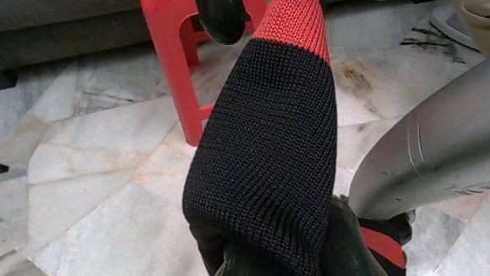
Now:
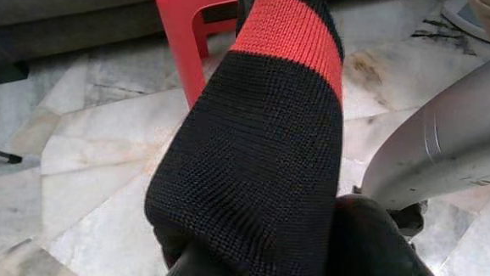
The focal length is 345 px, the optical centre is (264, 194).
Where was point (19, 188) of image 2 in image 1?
[5, 197]
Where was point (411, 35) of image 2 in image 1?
[400, 43]
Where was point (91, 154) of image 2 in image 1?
[80, 162]
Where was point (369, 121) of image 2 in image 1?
[360, 129]
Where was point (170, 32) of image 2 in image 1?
[157, 40]
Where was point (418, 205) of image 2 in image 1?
[405, 214]
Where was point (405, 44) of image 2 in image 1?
[395, 52]
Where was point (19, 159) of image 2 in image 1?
[6, 168]
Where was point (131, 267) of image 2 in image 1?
out of view
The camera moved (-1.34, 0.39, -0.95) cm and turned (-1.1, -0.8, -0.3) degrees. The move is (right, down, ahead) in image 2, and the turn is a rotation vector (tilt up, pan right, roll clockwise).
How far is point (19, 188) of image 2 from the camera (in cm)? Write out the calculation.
In image 1: (5, 197)
Lens distortion: small
Without the rotation = (5, 197) rotated by (1.1, 0.8, 0.3) degrees = (12, 189)
Parallax in x = 12 - 19 = -7 px, too small to triangulate
Depth by eye ≈ 98.4 cm
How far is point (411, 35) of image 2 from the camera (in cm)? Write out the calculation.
In image 1: (400, 43)
Lens distortion: small
Without the rotation = (400, 43) rotated by (1.1, 0.8, 0.3) degrees = (408, 35)
Parallax in x = 408 - 411 = -3 px, too small to triangulate
Depth by eye ≈ 107.3 cm
